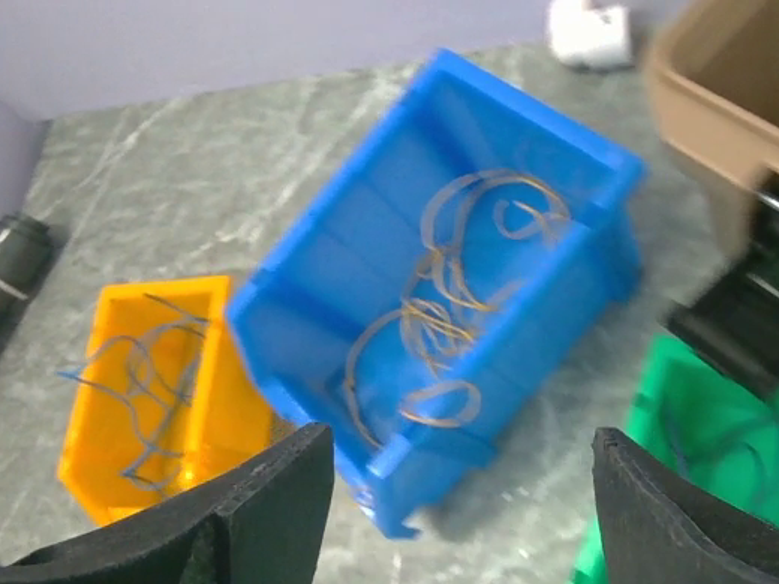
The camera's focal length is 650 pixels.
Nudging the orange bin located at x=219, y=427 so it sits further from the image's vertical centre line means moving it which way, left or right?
left
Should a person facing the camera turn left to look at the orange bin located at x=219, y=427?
no
